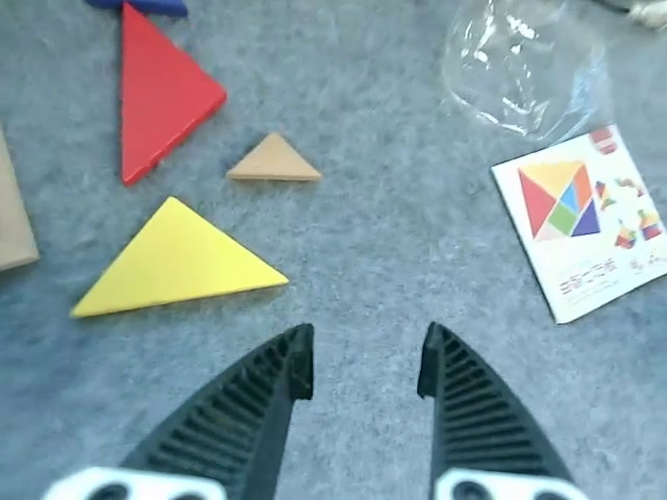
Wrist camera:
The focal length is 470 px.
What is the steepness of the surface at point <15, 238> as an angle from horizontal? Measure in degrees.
About 34 degrees.
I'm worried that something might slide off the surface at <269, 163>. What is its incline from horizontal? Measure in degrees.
About 1 degree.
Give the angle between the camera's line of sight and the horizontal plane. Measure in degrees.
About 73 degrees.
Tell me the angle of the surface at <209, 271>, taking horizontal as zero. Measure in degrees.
About 1 degree.
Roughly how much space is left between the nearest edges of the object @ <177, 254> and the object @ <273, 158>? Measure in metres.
About 0.025 m.
